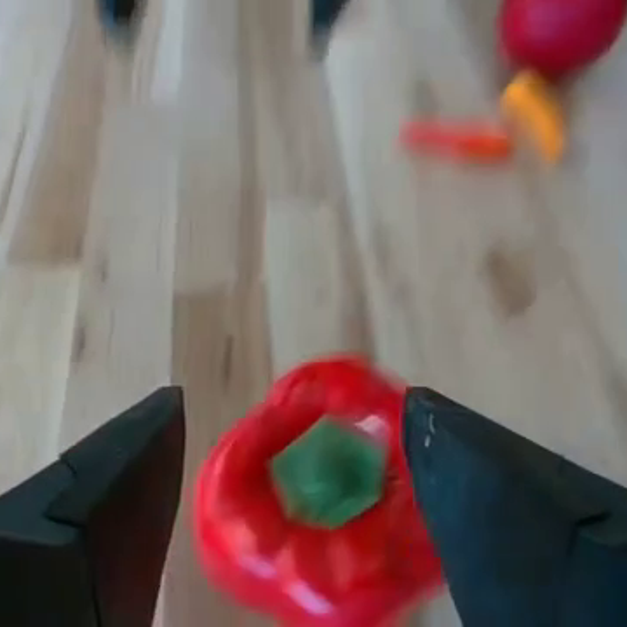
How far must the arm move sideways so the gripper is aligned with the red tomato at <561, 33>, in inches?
Right by 5.9 in
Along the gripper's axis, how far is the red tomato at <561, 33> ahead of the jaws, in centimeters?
22.5 cm
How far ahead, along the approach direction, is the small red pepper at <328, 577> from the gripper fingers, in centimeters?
0.5 cm
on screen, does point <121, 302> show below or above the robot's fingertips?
Above
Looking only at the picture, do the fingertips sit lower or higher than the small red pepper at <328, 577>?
Higher
